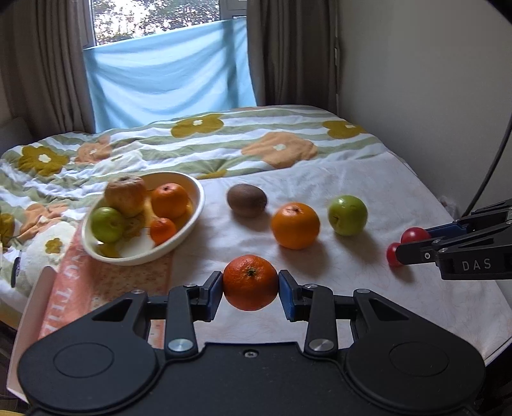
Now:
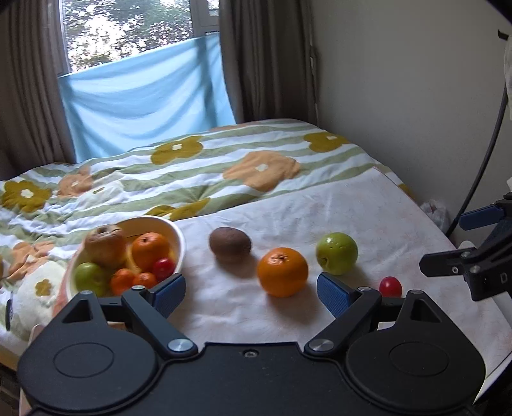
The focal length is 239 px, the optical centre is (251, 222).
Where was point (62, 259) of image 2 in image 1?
[75, 220]
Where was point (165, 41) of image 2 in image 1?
[189, 23]
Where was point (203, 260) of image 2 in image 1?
[219, 213]
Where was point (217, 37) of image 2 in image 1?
[244, 21]
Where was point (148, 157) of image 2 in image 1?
[168, 130]
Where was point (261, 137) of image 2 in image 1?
[281, 119]
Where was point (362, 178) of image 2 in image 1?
[376, 159]
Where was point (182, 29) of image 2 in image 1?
[208, 13]
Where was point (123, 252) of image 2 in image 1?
[142, 202]
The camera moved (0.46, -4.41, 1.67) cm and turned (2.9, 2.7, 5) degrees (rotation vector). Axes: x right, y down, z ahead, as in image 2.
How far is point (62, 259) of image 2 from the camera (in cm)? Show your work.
Match in image 1: (75, 220)
Lens distortion: too large to triangulate
Depth ≈ 62.6 cm
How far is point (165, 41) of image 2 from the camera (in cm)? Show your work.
Match in image 1: (189, 23)
Lens distortion: too large to triangulate
Depth ≈ 110.5 cm
